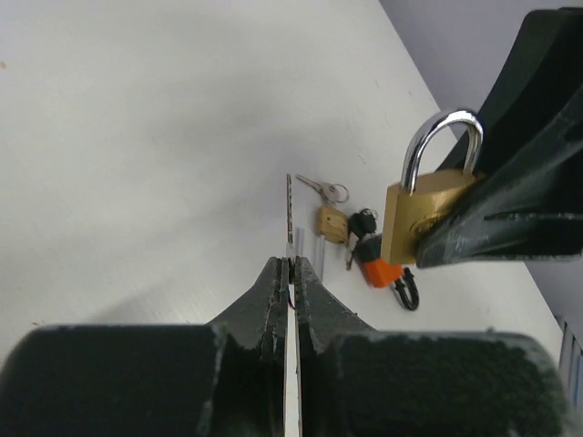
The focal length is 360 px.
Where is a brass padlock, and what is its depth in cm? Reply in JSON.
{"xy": [422, 200], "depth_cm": 15.0}
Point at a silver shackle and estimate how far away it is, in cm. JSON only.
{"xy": [444, 118], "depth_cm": 13.8}
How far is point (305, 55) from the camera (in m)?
0.391
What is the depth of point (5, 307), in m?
0.161
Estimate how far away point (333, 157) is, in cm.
35.7
